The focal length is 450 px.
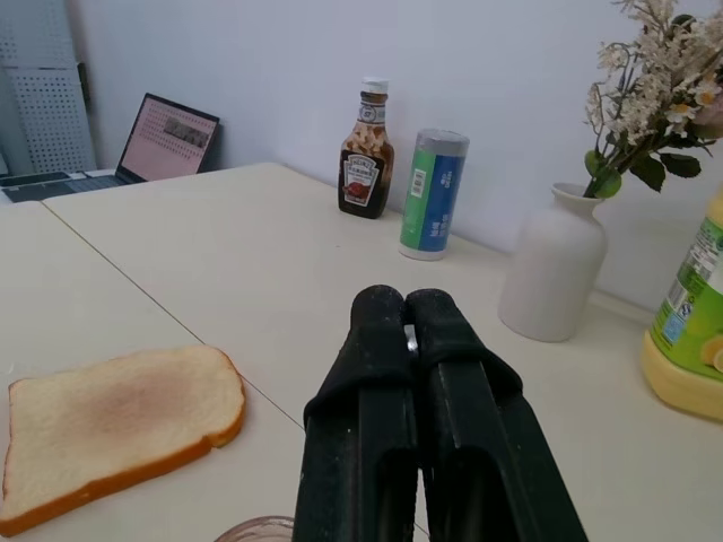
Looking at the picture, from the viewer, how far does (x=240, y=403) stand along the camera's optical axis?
0.293 m

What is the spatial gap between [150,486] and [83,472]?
0.036 m

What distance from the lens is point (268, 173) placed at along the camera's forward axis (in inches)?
30.01

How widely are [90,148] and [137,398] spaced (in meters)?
1.289

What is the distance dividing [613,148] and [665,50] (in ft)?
0.247

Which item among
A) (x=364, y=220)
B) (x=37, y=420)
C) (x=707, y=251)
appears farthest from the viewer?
(x=364, y=220)

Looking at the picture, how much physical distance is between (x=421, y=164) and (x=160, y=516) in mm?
397

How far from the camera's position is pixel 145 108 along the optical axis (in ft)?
3.389

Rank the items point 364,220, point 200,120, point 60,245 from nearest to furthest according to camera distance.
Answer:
point 60,245, point 364,220, point 200,120

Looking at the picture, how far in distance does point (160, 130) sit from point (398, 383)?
3.535 ft

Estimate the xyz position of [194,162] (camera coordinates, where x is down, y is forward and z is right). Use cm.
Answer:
(-22.6, 91.2, -32.9)

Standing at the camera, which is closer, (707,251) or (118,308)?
(707,251)

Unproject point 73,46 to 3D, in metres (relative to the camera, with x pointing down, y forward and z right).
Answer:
(-0.608, 1.189, -0.759)

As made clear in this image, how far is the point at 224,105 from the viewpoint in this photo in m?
0.872

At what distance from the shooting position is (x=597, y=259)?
384 millimetres

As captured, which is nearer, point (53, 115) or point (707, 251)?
point (707, 251)

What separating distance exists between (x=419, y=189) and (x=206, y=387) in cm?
31.6

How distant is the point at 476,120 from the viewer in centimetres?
56.0

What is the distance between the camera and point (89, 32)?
1.137m

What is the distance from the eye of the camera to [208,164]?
3.151ft

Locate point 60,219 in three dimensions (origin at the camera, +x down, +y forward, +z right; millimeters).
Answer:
(-62, 524, -350)

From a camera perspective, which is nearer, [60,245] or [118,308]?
[118,308]

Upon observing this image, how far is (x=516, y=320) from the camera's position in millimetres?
423
